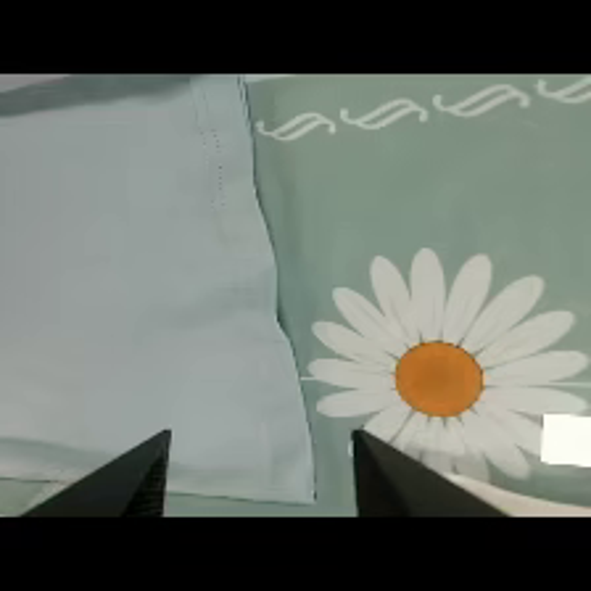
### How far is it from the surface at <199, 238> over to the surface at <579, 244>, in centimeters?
approx. 16 cm

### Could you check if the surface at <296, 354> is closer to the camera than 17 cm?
no

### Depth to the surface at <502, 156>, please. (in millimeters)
approx. 236 mm

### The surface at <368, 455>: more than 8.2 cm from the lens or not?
yes

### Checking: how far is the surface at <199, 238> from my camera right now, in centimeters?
approx. 29 cm

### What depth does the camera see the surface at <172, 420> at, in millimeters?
approx. 342 mm

